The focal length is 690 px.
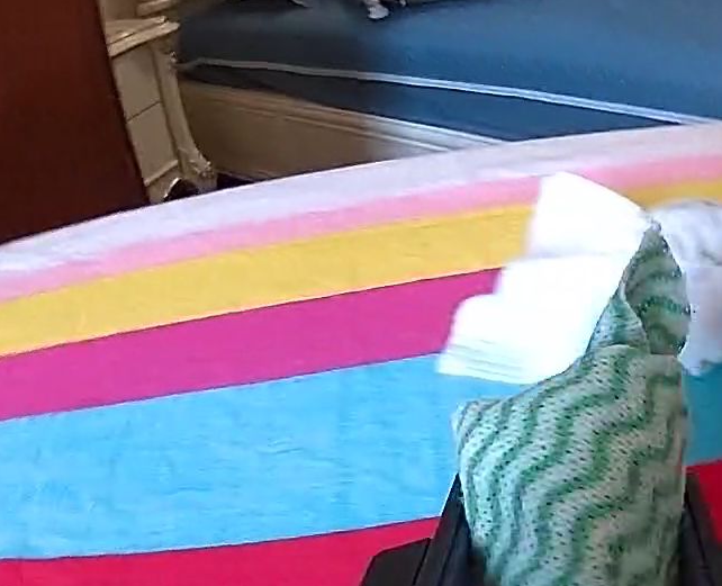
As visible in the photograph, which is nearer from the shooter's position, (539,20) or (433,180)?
(433,180)

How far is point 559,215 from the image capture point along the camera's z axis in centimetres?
21.5

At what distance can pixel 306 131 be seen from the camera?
56.11 inches

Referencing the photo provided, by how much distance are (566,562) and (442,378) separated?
136 mm

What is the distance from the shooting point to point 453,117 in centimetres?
111.5

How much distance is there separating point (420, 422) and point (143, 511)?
9.0 centimetres

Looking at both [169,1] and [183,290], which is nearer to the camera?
[183,290]

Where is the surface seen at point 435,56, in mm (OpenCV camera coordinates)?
(106, -384, 1086)

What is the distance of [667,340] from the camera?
0.104 meters

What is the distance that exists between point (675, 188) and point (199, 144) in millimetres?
1619

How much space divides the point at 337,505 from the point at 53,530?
0.097m

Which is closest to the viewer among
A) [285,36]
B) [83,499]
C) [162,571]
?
[162,571]

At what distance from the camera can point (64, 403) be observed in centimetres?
24.7

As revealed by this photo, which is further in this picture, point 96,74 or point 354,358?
point 96,74

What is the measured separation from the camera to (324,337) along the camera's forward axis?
0.801 ft

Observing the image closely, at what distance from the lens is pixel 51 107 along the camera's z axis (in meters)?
0.546

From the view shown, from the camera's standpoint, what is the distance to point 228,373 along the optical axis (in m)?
0.239

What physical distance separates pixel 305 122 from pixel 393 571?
4.567 ft

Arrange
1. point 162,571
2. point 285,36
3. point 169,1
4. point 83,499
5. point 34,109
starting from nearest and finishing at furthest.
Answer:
point 162,571 → point 83,499 → point 34,109 → point 285,36 → point 169,1

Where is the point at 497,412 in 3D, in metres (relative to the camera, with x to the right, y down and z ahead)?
(0.020, 0.018, 0.101)

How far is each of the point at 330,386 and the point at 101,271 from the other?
157mm

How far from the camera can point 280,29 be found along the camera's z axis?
137.0 centimetres

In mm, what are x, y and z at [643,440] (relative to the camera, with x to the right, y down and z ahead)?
(38, 21, 89)
